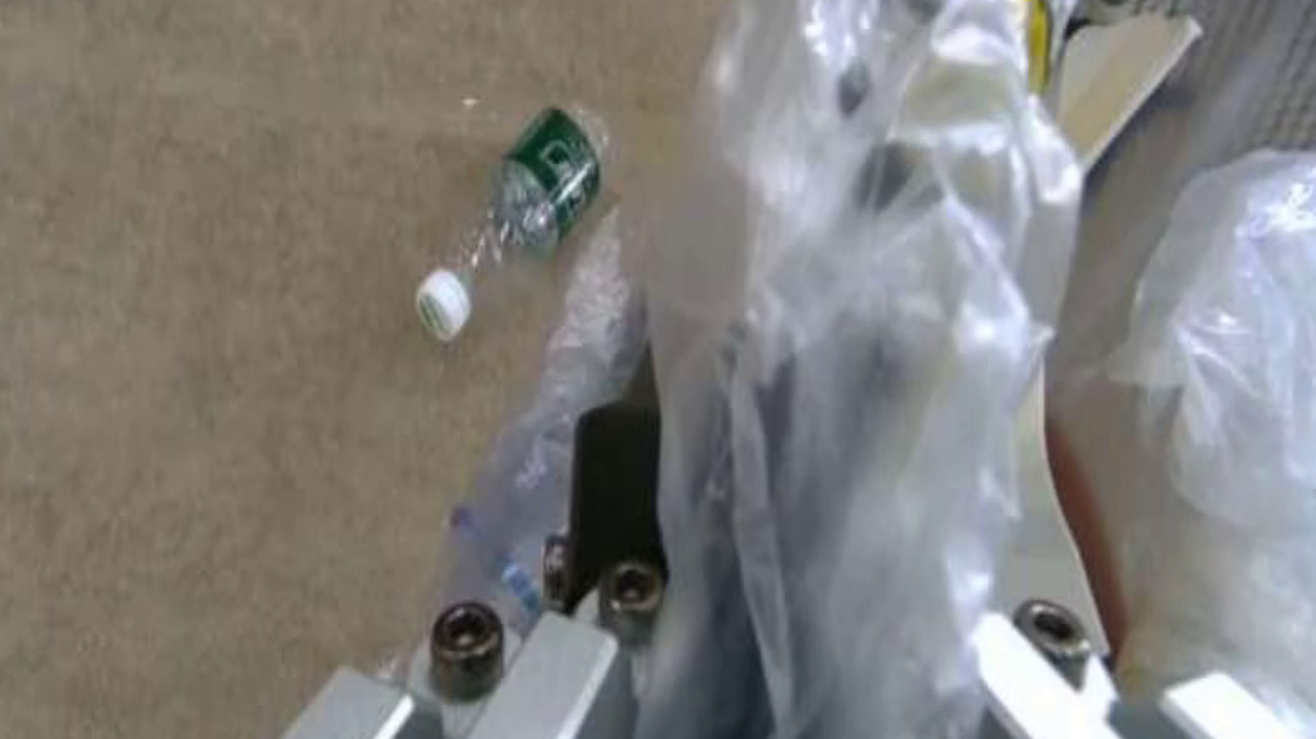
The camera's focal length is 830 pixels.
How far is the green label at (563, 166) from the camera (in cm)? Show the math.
True size ≈ 4.5 cm
Opposite edges: (538, 184), (592, 146)
Size in pixels = √((592 − 538)² + (184 − 146)²) = 66 px
Distance = focal length × true size / size in pixels = 830 × 4.5 / 66 = 56.6 cm
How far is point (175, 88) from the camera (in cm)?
51.3
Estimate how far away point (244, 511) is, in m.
0.45
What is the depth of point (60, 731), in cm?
38.8
